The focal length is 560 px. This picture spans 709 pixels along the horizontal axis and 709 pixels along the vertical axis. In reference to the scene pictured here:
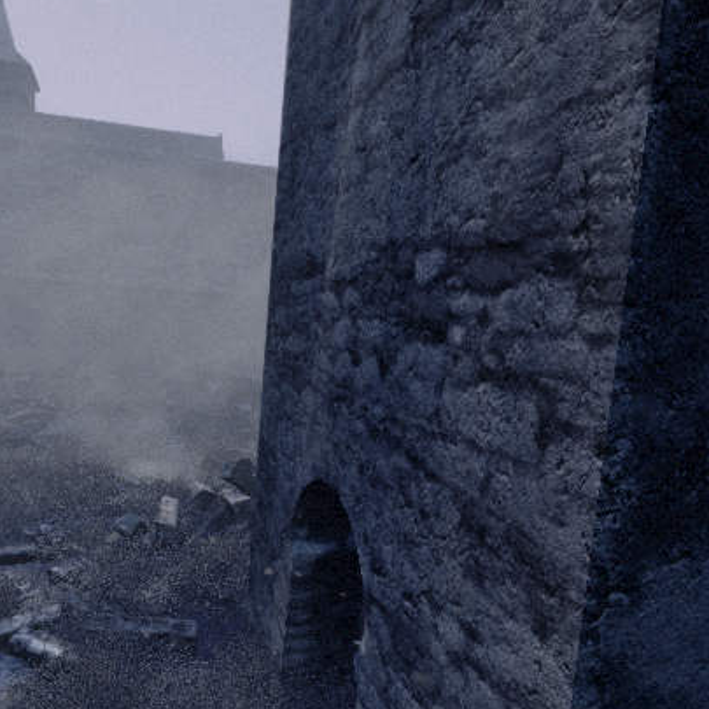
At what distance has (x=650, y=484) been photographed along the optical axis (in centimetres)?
151

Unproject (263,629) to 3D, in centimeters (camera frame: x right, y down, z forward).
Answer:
(-72, 212, 422)

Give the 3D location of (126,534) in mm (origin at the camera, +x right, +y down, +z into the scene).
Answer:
(-2406, 1896, 5579)

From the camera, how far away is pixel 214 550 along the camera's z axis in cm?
572

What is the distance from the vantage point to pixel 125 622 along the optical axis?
4363 mm

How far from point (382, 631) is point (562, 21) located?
2296mm

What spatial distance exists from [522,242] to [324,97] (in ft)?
7.32

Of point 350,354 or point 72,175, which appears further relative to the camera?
point 72,175

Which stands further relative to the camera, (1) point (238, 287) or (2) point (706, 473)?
(1) point (238, 287)

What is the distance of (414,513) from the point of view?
225 centimetres

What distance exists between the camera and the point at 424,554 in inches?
85.1

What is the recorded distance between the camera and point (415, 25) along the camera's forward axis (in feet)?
7.99

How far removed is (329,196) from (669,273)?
7.13ft

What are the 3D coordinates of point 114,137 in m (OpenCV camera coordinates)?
(-15.74, -14.17, 34.94)

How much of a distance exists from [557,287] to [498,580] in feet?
2.92

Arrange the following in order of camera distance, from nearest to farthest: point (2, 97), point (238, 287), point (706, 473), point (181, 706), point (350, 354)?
1. point (706, 473)
2. point (350, 354)
3. point (181, 706)
4. point (238, 287)
5. point (2, 97)

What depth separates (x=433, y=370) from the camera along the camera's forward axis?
7.12 ft

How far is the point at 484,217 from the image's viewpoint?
1.93 metres

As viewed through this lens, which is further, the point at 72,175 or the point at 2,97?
the point at 2,97

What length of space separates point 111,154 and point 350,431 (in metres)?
25.8

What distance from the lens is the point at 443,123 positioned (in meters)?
2.19

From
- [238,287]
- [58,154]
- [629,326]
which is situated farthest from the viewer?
[58,154]

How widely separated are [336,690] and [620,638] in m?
3.05
